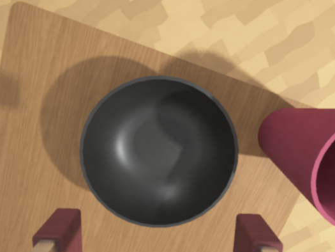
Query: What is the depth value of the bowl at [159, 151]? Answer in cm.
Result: About 25.4 cm
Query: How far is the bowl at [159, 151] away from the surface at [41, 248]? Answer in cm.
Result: About 18.3 cm
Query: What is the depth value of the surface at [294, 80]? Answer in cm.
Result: About 25.0 cm
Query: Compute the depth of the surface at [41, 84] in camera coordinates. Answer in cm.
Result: About 24.0 cm
